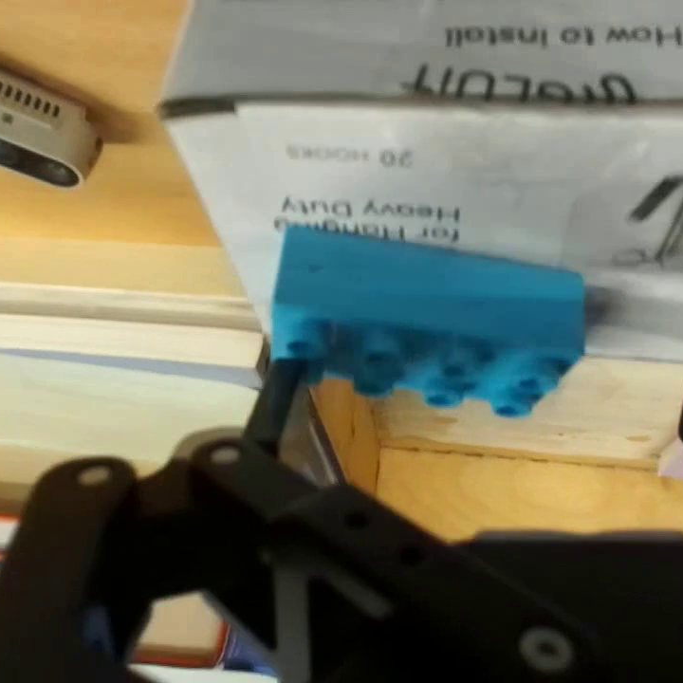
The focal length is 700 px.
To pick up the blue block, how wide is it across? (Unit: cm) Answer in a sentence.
I'd estimate 3.1 centimetres.
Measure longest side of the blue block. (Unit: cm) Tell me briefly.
Estimated 6.3 centimetres.
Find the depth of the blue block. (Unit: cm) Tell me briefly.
Roughly 14.0 centimetres.
